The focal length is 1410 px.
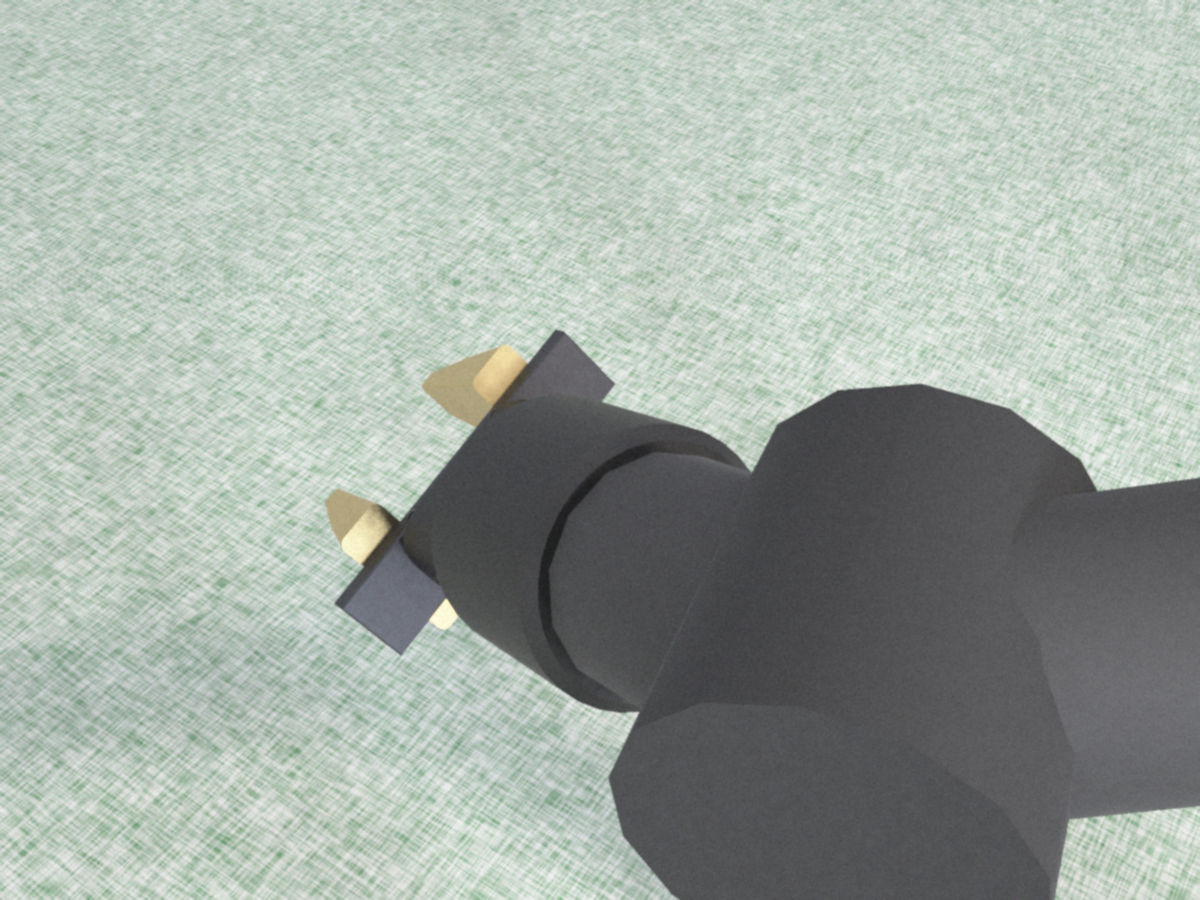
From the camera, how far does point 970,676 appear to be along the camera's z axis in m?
0.199

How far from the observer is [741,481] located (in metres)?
0.264

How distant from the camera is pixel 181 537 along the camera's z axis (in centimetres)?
87.9

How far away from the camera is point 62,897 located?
701 millimetres

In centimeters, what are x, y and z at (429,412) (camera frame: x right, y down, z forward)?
(-11.8, -2.6, 97.2)

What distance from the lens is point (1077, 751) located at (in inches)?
8.28

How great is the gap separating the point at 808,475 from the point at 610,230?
3.035ft

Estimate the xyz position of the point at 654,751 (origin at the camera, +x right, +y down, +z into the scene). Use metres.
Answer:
(0.008, 0.045, 0.211)

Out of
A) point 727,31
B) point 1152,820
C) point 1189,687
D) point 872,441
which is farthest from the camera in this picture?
point 727,31

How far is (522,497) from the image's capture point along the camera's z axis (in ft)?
0.952

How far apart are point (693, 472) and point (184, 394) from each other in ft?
2.515

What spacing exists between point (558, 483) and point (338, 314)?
792mm

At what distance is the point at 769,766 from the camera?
0.203 metres

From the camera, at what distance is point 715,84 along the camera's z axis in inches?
51.90

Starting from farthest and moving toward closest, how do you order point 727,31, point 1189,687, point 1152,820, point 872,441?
point 727,31, point 1152,820, point 872,441, point 1189,687

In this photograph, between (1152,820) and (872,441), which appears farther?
(1152,820)

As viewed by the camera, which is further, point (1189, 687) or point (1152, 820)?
point (1152, 820)

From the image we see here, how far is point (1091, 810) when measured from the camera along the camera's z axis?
222 mm

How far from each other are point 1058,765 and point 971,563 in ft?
0.104

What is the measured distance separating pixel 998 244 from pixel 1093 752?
99.0cm

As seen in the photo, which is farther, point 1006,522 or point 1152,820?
point 1152,820

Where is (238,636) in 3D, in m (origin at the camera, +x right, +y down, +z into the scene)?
(-0.212, 0.109, 0.824)

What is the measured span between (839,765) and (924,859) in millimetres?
21
